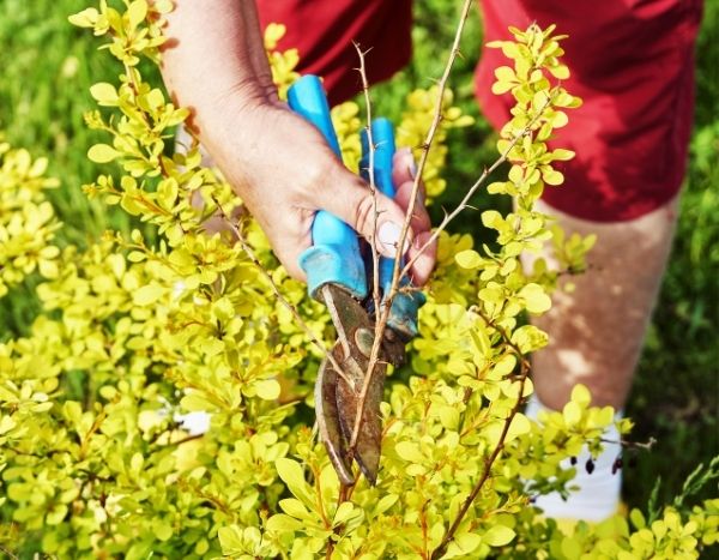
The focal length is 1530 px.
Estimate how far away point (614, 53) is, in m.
1.010
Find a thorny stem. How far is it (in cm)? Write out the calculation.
Location: (372, 181)
Edges: (355, 42), (379, 335)
Apparent span = sqrt((379 - 355)^2 + (335 - 42)^2) = 294 px
Real span: about 14.5 cm
Distance = focal length * real span / apparent span = 1530 * 14.5 / 294 = 75.5 cm
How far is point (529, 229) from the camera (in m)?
0.756
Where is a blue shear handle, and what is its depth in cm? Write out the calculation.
Location: (326, 226)
Edges: (309, 74), (350, 293)
Apparent span = sqrt((350 - 309)^2 + (293 - 74)^2) = 223 px
Real span: about 11.7 cm
Distance = focal length * real span / apparent span = 1530 * 11.7 / 223 = 80.3 cm
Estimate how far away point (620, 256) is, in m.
1.101
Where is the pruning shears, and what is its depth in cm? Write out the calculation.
Location: (352, 305)
Edges: (316, 78), (370, 481)
Apparent span = sqrt((370 - 316)^2 + (481 - 78)^2) = 407 px
Real span: about 20.9 cm
Distance = focal length * real span / apparent span = 1530 * 20.9 / 407 = 78.6 cm
